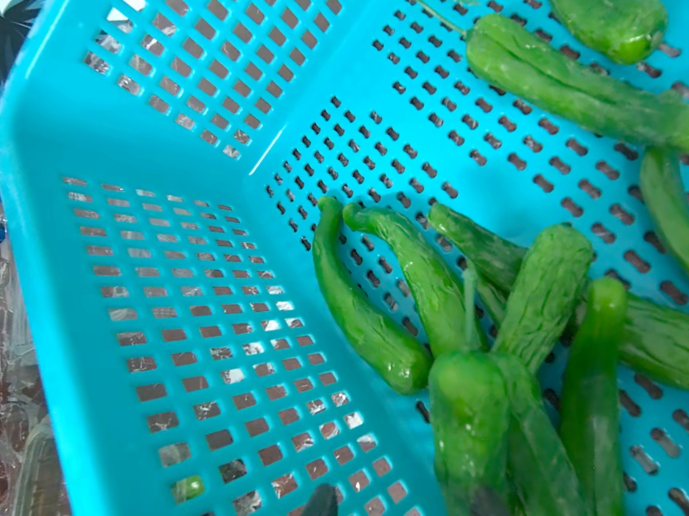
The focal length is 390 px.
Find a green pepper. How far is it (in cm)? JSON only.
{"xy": [381, 341], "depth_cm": 16.1}
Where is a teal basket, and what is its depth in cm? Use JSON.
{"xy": [232, 84], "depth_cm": 22.1}
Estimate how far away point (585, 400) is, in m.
0.126
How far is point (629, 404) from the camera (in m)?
0.139
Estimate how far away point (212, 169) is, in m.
0.234
